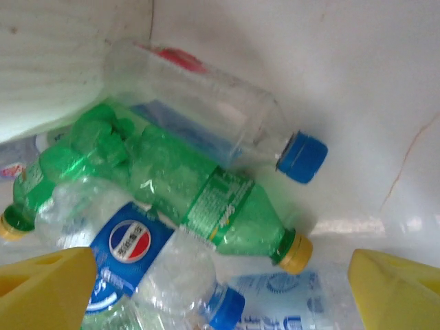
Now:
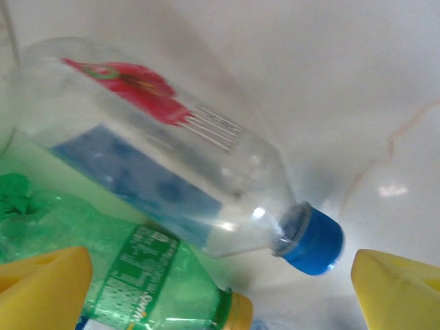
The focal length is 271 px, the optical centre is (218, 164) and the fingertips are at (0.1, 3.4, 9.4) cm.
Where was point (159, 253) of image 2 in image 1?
[241, 181]
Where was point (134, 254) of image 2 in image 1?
[223, 176]
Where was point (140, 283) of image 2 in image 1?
[227, 197]
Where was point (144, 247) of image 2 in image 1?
[230, 174]
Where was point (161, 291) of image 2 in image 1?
[241, 208]
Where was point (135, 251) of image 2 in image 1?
[224, 174]
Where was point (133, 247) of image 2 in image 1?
[222, 171]
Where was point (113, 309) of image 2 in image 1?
[203, 214]
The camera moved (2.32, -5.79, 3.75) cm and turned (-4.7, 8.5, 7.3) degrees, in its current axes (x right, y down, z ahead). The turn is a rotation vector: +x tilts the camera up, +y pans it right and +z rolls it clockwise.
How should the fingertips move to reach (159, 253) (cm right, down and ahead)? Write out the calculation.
Same point in image 1: (241, 181)
Lens distortion: small
Without the rotation = (241, 181) rotated by (4.7, -8.5, -7.3) degrees = (201, 158)
Parallax in y = 158 − 253 = -95 px
Pixels from centre = 158 − 164 = -6 px
Depth = (focal length × move down − pixels from centre × move ahead) / parallax = (271 × (-5.79) − (-6) × 3.75) / (-95) = (-1569.09 − (-22.5)) / (-95) = -1546.59 / (-95) = 16.3 cm
Right of the camera = (x − centre x) × depth / focal length = (159 − 218) × 16.3 / 271 = -3.5 cm
Down from the camera = (y − centre y) × depth / focal length = (253 − 164) × 16.3 / 271 = 5.4 cm
Offset = (right, down, depth) − fingertips = (-3.5, 5.4, 16.3) − (0.1, 3.4, 9.4) = (-3.6, 2.0, 6.9) cm
Between the fingers? no
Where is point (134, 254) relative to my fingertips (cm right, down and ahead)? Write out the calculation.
Same point in image 1: (223, 176)
Lens distortion: small
Without the rotation = (223, 176) rotated by (4.7, -8.5, -7.3) degrees = (183, 156)
Parallax in y = 156 − 254 = -98 px
Pixels from centre = 156 − 164 = -8 px
Depth = (focal length × move down − pixels from centre × move ahead) / parallax = (271 × (-5.79) − (-8) × 3.75) / (-98) = (-1569.09 − (-30)) / (-98) = -1539.09 / (-98) = 15.7 cm
Right of the camera = (x − centre x) × depth / focal length = (134 − 218) × 15.7 / 271 = -4.9 cm
Down from the camera = (y − centre y) × depth / focal length = (254 − 164) × 15.7 / 271 = 5.2 cm
Offset = (right, down, depth) − fingertips = (-4.9, 5.2, 15.7) − (0.1, 3.4, 9.4) = (-5.0, 1.8, 6.3) cm
Between the fingers? no
